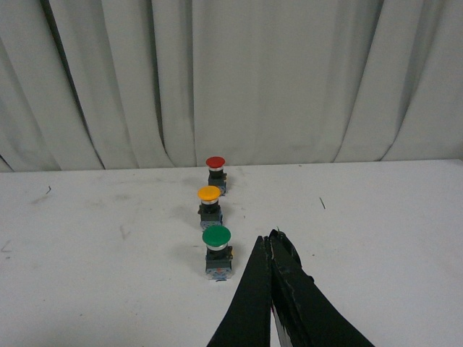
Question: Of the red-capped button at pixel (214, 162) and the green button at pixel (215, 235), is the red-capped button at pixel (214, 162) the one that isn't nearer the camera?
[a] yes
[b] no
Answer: a

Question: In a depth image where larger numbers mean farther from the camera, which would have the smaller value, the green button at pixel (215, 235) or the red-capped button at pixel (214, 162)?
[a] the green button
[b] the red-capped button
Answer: a

